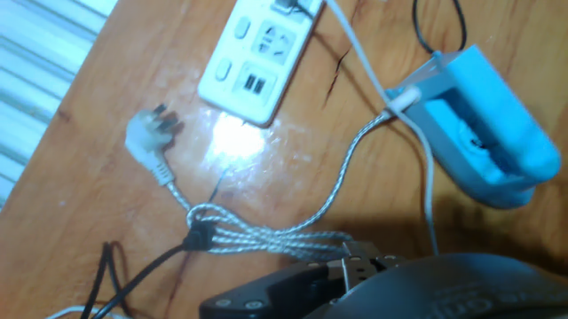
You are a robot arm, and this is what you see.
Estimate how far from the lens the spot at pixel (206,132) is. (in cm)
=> Approx. 38.7 cm
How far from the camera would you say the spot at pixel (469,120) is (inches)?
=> Approx. 13.4 in
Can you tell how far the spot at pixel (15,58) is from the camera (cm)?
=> Approx. 38.4 cm
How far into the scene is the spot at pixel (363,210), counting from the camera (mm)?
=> Approx. 391 mm
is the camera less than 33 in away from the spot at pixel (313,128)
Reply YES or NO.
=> YES
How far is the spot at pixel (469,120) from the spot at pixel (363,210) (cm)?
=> Approx. 12.5 cm
